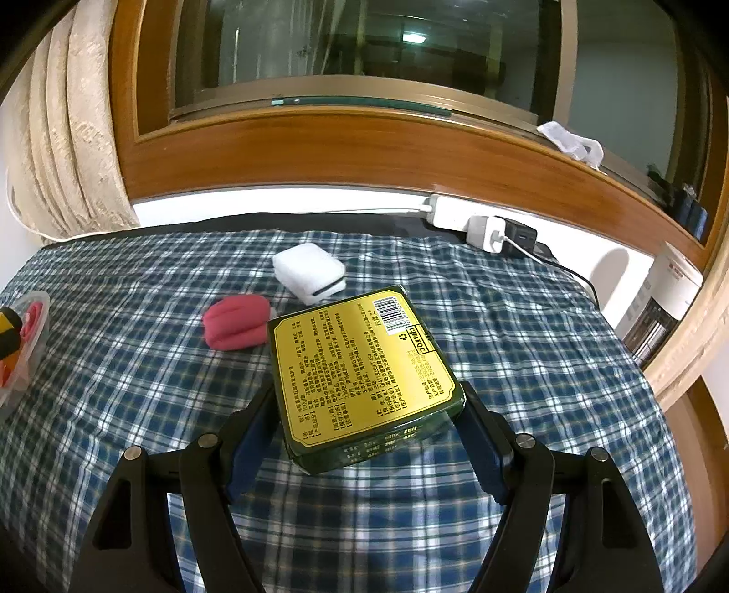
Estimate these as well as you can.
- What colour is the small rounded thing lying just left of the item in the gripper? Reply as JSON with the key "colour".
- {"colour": "pink"}
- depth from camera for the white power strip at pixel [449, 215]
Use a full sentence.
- From where the picture was taken, the white power strip at pixel [449, 215] is about 13.9 inches away.
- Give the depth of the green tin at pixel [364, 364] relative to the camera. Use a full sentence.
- The green tin at pixel [364, 364] sits 4.0 inches from the camera.
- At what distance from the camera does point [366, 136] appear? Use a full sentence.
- The range from the camera to point [366, 136] is 12.3 inches.
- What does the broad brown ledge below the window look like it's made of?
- Varnished wood
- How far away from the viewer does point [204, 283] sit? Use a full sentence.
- In this image, the depth of point [204, 283] is roughly 10.3 inches.
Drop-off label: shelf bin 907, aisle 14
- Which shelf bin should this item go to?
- Shelf bin 907
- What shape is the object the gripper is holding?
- It is a flat, rectangular box shape.
